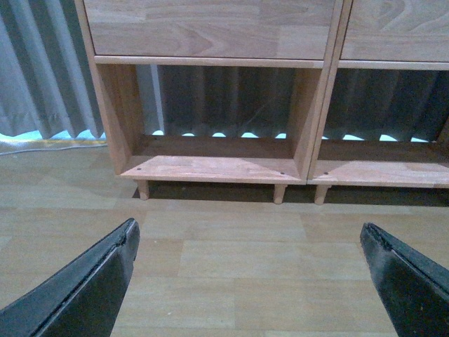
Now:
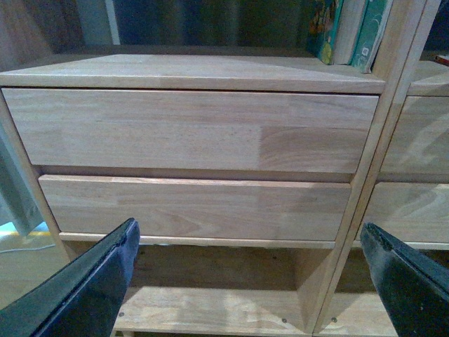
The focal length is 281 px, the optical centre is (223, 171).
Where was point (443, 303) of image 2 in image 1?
on the gripper
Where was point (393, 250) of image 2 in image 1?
on the gripper
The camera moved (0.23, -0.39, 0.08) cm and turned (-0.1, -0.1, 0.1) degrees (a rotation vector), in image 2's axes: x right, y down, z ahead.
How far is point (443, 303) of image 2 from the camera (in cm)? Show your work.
Same point in image 1: it moves with the camera, so can't triangulate
Estimated depth ≈ 6.8 cm
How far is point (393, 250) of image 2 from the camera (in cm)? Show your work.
Same point in image 1: it moves with the camera, so can't triangulate
Estimated depth ≈ 8.3 cm
